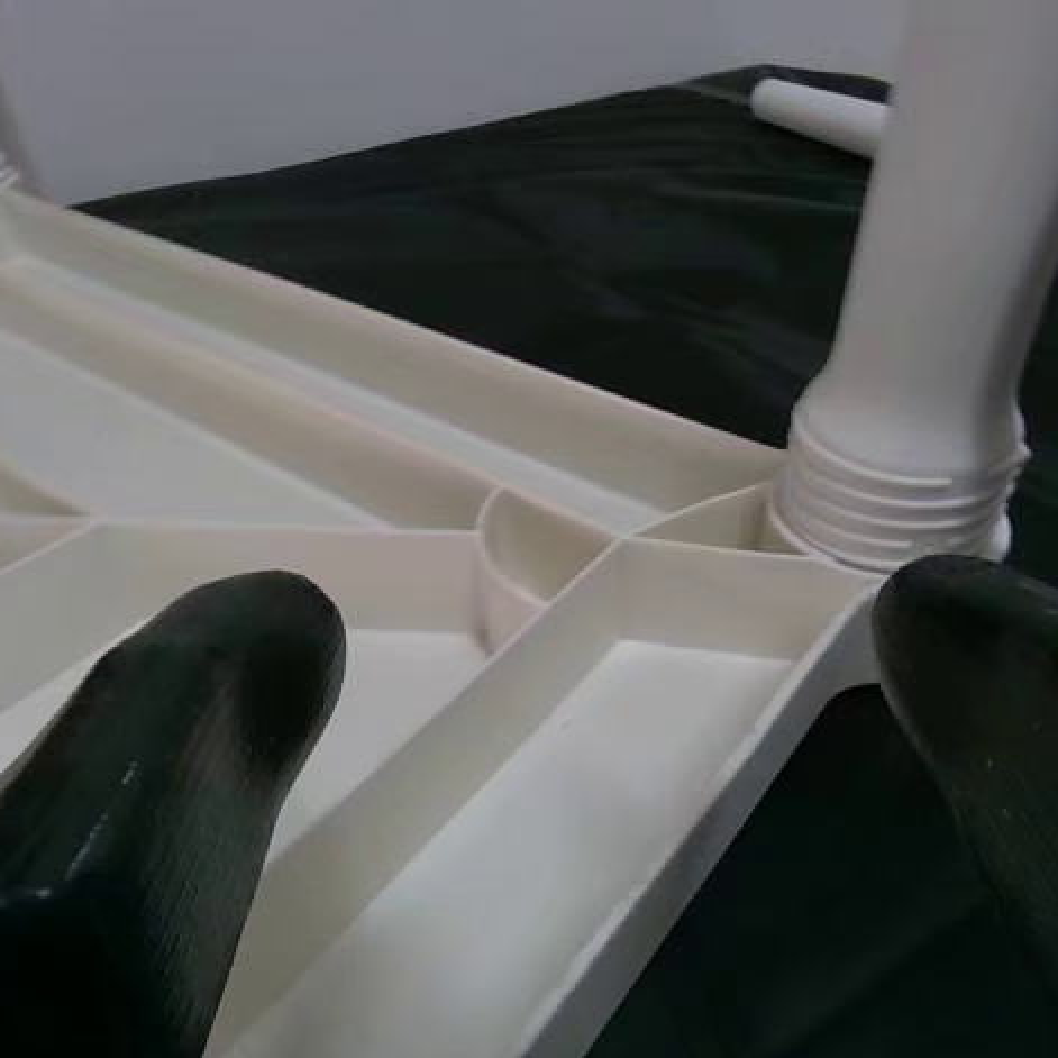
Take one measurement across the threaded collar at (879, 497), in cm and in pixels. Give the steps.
True size ≈ 5.0 cm
Opposite edges: (776, 480), (1004, 518)
Size in pixels = sqrt((1004 - 776)^2 + (518 - 480)^2) = 231 px
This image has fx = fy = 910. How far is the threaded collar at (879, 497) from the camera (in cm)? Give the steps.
Distance = focal length * true size / size in pixels = 910 * 5.0 / 231 = 19.7 cm
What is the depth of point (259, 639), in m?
0.081
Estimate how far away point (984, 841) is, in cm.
8.2
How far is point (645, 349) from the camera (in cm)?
36.0
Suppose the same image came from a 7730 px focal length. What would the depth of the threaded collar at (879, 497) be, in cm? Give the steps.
Distance = focal length * true size / size in pixels = 7730 * 5.0 / 231 = 167.3 cm
